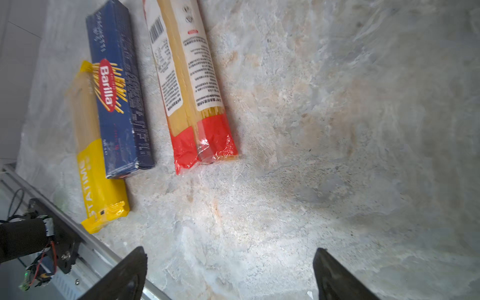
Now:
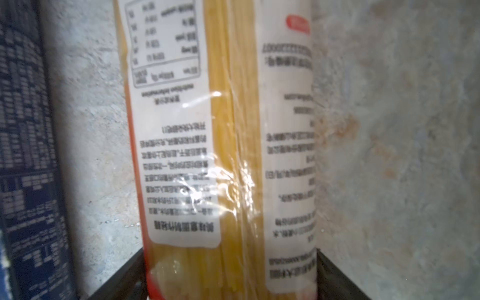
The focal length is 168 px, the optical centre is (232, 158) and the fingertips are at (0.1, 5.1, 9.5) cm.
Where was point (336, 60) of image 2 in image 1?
[223, 35]
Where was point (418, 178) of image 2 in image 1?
[269, 60]
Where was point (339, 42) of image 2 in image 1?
[223, 29]
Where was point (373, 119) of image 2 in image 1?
[242, 47]
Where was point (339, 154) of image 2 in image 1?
[233, 67]
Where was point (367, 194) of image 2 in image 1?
[249, 77]
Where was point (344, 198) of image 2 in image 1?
[240, 83]
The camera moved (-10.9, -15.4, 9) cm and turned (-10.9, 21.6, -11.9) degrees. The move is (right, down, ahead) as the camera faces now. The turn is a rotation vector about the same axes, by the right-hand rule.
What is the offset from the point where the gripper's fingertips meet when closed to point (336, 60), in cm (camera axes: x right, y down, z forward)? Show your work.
Match in image 1: (223, 35)
Lens distortion: small
Corrected for the turn = (223, 35) rotated by (10.9, -21.6, 11.9) degrees = (185, -42)
Parallax in x = 185 − 336 = -151 px
Pixels from centre = 185 − 232 = -47 px
Depth = (focal length × move right − pixels from centre × move ahead) ÷ parallax = (168 × (-10.9) − (-47) × 9) ÷ (-151) = (-1831.2 − (-423)) ÷ (-151) = -1408.2 ÷ (-151) = 9.3 cm
Right of the camera ≈ 5.8 cm
Down from the camera ≈ -5.1 cm
From the fingertips = (right, down, depth) − fingertips = (5.8, -5.1, 9.3) − (0.1, 5.1, 9.5) = (5.7, -10.2, -0.2) cm
Would the fingertips close on that exact spot? no
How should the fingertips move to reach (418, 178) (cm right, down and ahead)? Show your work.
Match in image 1: (269, 60)
Lens distortion: small
Corrected for the turn = (269, 60) rotated by (10.9, -21.6, 11.9) degrees = (231, 21)
Parallax in x = 231 − 418 = -187 px
Pixels from centre = 231 − 232 = -1 px
Depth = (focal length × move right − pixels from centre × move ahead) ÷ parallax = (168 × (-10.9) − (-1) × 9) ÷ (-187) = (-1831.2 − (-9)) ÷ (-187) = -1822.2 ÷ (-187) = 9.7 cm
Right of the camera ≈ 10.8 cm
Down from the camera ≈ 1.0 cm
From the fingertips = (right, down, depth) − fingertips = (10.8, 1.0, 9.7) − (0.1, 5.1, 9.5) = (10.7, -4.1, 0.2) cm
Would the fingertips close on that exact spot? no
